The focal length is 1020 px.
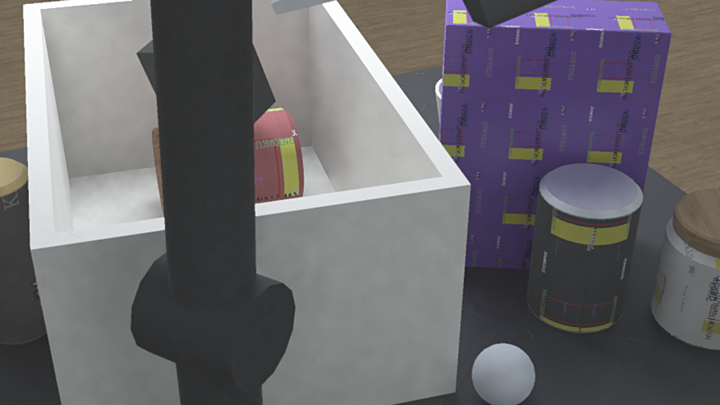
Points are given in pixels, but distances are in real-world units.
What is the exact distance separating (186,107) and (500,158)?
0.380 metres

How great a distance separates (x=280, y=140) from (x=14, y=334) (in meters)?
0.262

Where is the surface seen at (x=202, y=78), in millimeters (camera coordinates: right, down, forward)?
(-69, -54, 449)

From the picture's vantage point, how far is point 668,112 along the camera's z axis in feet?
9.268

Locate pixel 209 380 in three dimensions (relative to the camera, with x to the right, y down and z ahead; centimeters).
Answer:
(-7.8, 9.2, 53.1)

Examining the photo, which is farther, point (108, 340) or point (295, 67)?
point (295, 67)

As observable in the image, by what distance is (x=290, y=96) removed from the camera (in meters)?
0.976

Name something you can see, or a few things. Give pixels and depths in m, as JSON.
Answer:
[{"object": "can", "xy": [582, 247], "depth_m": 0.728}, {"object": "ball", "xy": [503, 374], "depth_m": 0.680}, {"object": "box", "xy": [546, 108], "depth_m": 0.763}]

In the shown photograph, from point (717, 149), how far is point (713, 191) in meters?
2.003

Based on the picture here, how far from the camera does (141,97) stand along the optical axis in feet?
3.065

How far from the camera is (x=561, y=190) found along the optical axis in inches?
29.04

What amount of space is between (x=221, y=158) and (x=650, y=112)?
40.3 cm

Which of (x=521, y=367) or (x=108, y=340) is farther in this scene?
(x=521, y=367)

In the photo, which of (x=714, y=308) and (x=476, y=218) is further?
(x=476, y=218)

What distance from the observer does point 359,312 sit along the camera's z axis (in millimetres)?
656

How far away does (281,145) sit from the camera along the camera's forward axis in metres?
0.858

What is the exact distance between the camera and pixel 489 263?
841 mm

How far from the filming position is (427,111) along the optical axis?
1083mm
